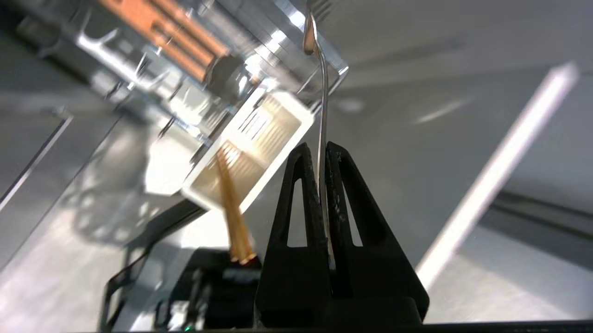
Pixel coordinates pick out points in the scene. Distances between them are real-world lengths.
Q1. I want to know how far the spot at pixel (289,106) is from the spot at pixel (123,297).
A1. Estimated: 72.2cm.

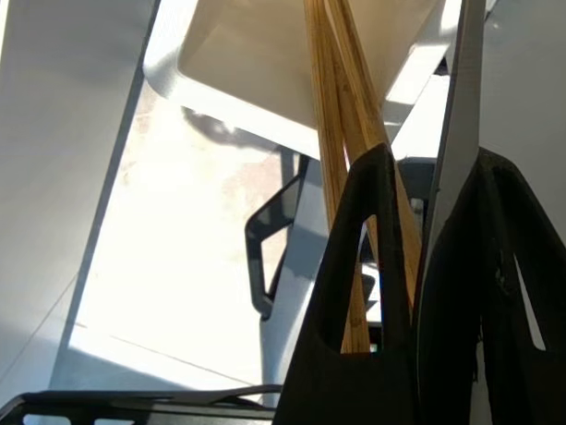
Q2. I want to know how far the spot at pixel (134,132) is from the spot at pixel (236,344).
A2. Estimated: 48.1cm.

